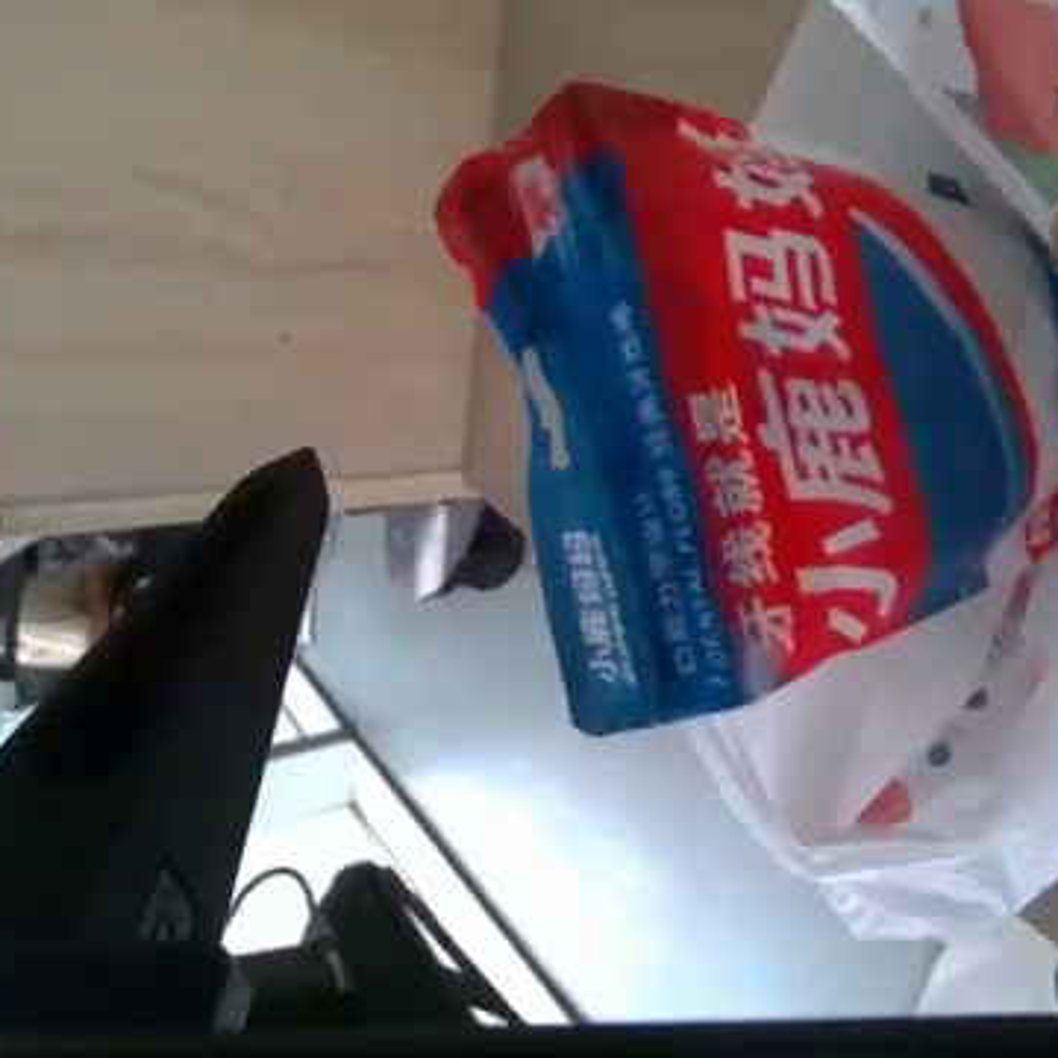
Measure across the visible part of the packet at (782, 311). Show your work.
Physical size ~ 12.6 cm
Edge pixels: (730, 120), (872, 642)
Size in the image = sqrt((872 - 730)**2 + (642 - 120)**2) = 541 px
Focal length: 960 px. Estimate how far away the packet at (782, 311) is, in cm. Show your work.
Distance from the camera = focal length * physical size / size in the image = 960 * 12.6 / 541 = 22.4 cm
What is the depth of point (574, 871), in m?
1.873
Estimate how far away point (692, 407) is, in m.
0.208
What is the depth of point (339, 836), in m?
2.652
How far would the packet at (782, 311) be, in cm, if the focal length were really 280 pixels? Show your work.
Distance from the camera = focal length * physical size / size in the image = 280 * 12.6 / 541 = 6.5 cm
